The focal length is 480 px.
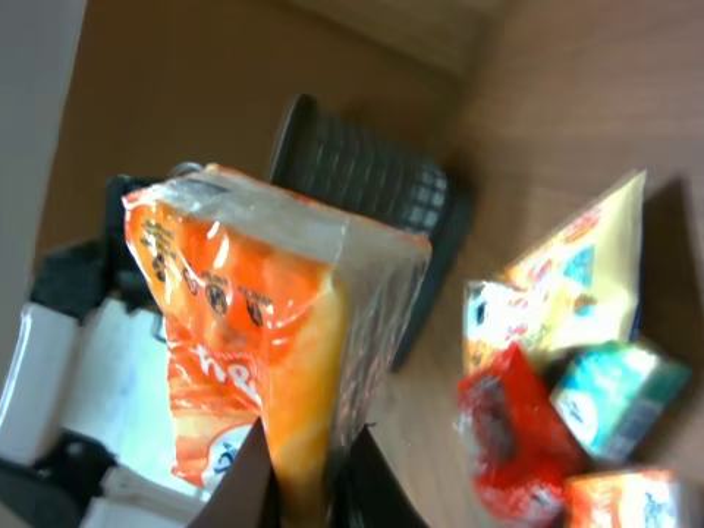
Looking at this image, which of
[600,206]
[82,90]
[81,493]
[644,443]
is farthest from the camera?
[82,90]

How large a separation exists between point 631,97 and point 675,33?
0.05m

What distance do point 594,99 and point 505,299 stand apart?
0.21m

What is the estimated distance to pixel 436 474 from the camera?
0.54m

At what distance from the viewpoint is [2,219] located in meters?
2.08

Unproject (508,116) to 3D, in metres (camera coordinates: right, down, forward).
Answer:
(0.205, -0.196, 0.647)

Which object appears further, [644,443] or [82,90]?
[82,90]

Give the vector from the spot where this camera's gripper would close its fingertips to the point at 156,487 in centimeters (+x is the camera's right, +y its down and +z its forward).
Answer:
(-21.9, 22.5, 43.8)

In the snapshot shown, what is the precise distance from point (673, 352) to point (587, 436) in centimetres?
7.3

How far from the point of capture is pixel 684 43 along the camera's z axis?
0.38m

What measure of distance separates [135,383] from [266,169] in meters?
2.23

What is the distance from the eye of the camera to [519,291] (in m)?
0.44

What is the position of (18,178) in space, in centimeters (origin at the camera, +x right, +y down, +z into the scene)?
(-153.6, -39.6, 205.3)

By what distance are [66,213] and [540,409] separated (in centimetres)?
95.1

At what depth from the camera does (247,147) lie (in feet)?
3.08

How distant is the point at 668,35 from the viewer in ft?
1.29

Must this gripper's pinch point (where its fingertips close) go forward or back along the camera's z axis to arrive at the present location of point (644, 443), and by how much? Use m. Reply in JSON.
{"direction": "forward", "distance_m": 0.209}

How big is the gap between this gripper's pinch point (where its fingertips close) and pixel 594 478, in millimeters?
271

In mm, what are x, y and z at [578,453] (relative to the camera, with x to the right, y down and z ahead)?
(157, 132, 343)

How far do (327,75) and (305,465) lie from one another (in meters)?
0.95

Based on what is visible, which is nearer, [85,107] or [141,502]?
[141,502]

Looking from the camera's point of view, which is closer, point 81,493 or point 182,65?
point 81,493

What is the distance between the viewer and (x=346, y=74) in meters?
0.93

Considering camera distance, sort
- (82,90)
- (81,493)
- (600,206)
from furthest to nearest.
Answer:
(82,90), (81,493), (600,206)

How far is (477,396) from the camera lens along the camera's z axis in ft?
1.22

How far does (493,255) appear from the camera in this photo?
22.42 inches

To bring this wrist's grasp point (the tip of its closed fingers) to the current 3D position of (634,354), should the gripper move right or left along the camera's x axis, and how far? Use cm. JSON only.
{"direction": "right", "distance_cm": 17.5}
